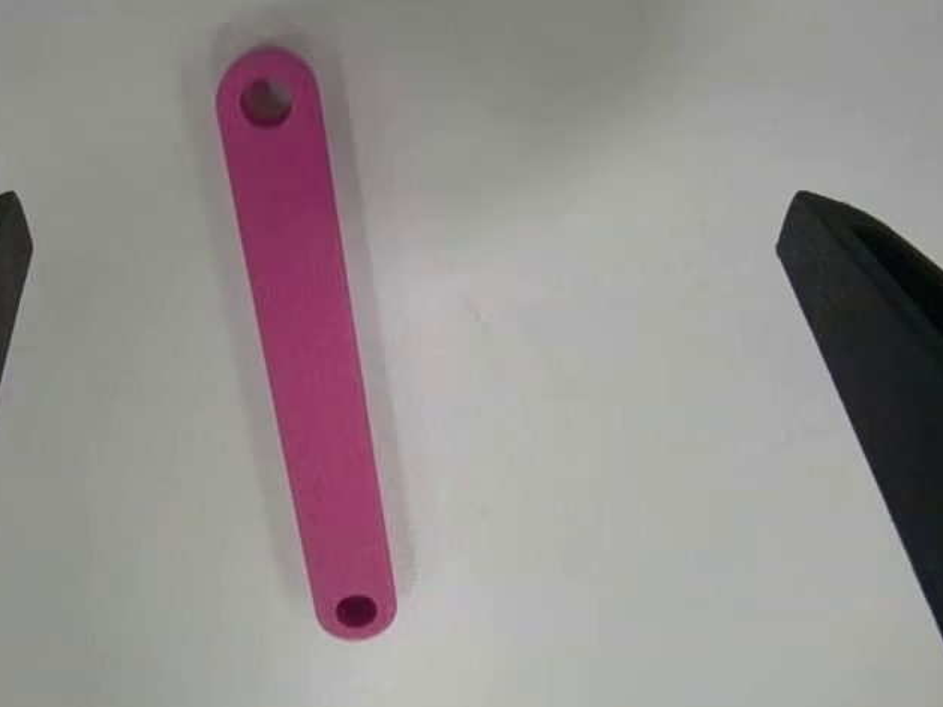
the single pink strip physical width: 0.02 meters
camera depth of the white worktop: 0.20 meters
